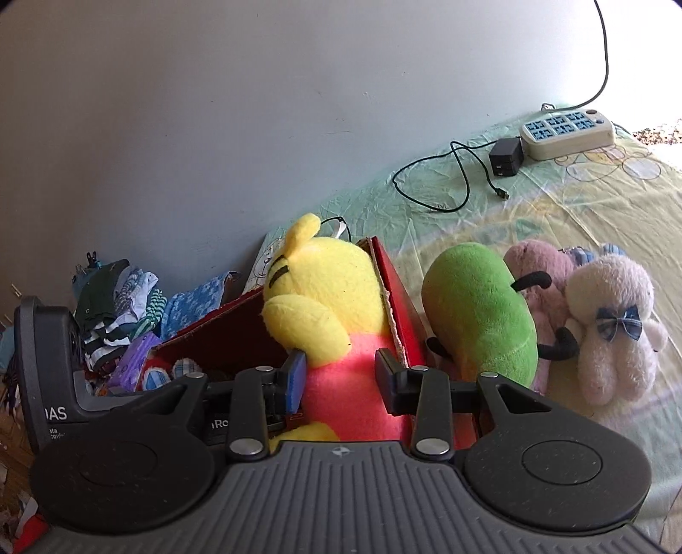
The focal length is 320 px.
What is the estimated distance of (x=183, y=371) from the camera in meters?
0.28

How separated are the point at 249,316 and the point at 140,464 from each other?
25.6 cm

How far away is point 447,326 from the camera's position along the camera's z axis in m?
0.21

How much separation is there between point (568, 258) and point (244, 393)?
0.981 ft

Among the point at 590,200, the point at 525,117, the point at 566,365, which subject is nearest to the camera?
the point at 566,365

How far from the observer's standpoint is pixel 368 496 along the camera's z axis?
43 mm

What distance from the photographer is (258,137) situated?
591 mm

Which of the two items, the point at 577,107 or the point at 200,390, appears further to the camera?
the point at 577,107

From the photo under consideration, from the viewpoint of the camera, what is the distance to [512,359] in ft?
0.53

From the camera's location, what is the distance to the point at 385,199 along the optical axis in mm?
560

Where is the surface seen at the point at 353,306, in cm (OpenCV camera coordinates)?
(0.5, 1.5, 16.3)

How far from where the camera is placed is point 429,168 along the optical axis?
1.846 feet

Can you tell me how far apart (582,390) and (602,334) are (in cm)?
4.4

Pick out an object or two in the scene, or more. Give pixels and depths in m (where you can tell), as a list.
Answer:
- cream power strip (567, 134): 0.362 m
- green plush toy (478, 311): 0.190 m
- pale green printed sheet (576, 205): 0.315 m
- black adapter (505, 158): 0.407 m
- pink-red shirt (348, 394): 0.127 m
- pink plush toy (541, 264)

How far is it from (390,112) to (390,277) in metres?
0.47

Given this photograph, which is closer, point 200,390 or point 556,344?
point 200,390

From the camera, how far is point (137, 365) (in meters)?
0.54

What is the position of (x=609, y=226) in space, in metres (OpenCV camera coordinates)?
(0.306, -0.058, 0.267)
